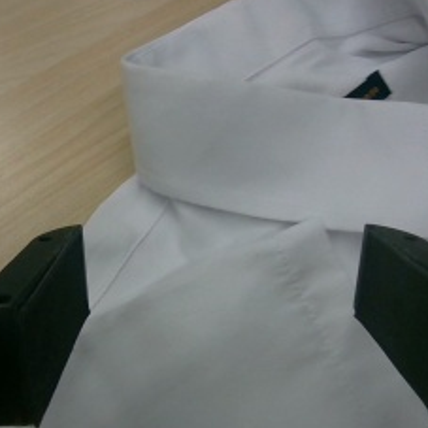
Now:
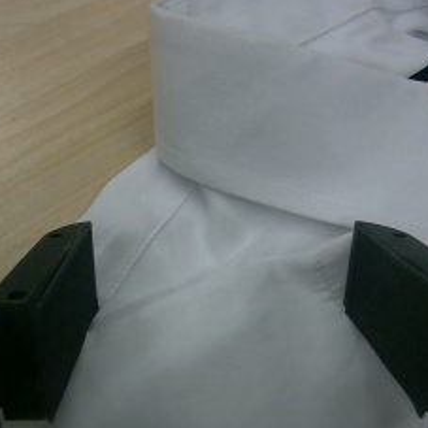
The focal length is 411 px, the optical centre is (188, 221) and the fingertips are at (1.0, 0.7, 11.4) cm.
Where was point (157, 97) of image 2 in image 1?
[132, 131]
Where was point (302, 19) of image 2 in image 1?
[252, 55]
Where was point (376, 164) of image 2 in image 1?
[312, 171]
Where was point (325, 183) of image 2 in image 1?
[273, 190]
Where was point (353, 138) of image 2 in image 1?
[292, 151]
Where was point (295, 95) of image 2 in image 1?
[240, 120]
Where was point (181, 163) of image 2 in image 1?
[157, 183]
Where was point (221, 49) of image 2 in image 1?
[177, 89]
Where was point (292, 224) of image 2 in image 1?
[252, 225]
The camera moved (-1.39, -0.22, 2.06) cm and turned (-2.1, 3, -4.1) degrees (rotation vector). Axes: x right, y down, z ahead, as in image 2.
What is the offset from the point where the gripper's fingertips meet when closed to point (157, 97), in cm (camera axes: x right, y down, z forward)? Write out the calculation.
Match in image 1: (132, 131)
Lens distortion: small
Corrected for the turn = (132, 131) rotated by (2.1, -3, 4.1) degrees = (117, 110)
Parallax in x = 117 − 157 = -40 px
Pixels from centre = 117 − 188 = -71 px
Depth = (focal length × move right − pixels from centre × move ahead) / parallax = (411 × (-1.39) − (-71) × 2.06) / (-40) = (-571.29 − (-146.26)) / (-40) = -425.03 / (-40) = 10.6 cm
Right of the camera = (x − centre x) × depth / focal length = (157 − 188) × 10.6 / 411 = -0.8 cm
Down from the camera = (y − centre y) × depth / focal length = (97 − 221) × 10.6 / 411 = -3.2 cm
From the fingertips = (right, down, depth) − fingertips = (-0.8, -3.2, 10.6) − (1.0, 0.7, 11.4) = (-1.8, -3.9, -0.8) cm
Between the fingers? no
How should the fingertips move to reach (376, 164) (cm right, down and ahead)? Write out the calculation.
Match in image 1: (312, 171)
Lens distortion: small
Corrected for the turn = (312, 171) rotated by (2.1, -3, 4.1) degrees = (293, 165)
Parallax in x = 293 − 376 = -83 px
Pixels from centre = 293 − 188 = 105 px
Depth = (focal length × move right − pixels from centre × move ahead) / parallax = (411 × (-1.39) − 105 × 2.06) / (-83) = (-571.29 − 216.3) / (-83) = -787.59 / (-83) = 9.5 cm
Right of the camera = (x − centre x) × depth / focal length = (376 − 188) × 9.5 / 411 = 4.3 cm
Down from the camera = (y − centre y) × depth / focal length = (164 − 221) × 9.5 / 411 = -1.3 cm
From the fingertips = (right, down, depth) − fingertips = (4.3, -1.3, 9.5) − (1.0, 0.7, 11.4) = (3.3, -2.0, -1.9) cm
Between the fingers? no
